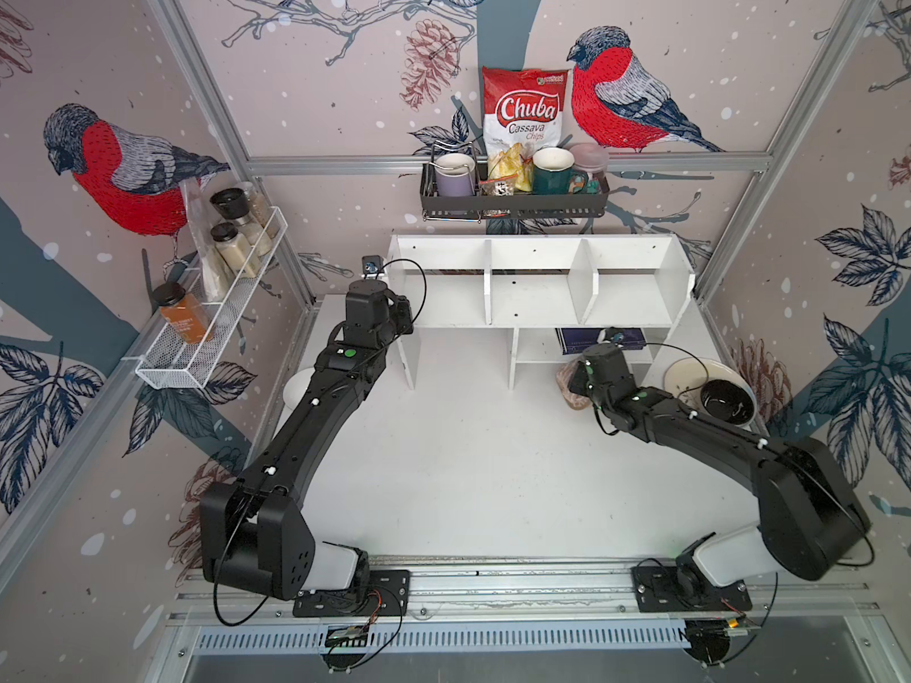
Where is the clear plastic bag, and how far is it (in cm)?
(199, 215), 73.0 cm
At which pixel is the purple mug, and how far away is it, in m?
(454, 176), 0.819 m
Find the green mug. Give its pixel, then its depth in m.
(552, 169), 0.809 m
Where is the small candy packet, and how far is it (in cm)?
(504, 186), 85.9 cm
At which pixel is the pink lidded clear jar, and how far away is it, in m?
(592, 159), 0.863 m
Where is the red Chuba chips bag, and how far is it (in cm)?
(523, 107), 79.6 cm
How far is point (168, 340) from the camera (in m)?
0.685
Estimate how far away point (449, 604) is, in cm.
73.4
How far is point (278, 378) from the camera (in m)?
1.107
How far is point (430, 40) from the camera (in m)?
0.797
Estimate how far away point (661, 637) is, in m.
0.704
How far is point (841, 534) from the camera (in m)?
0.439
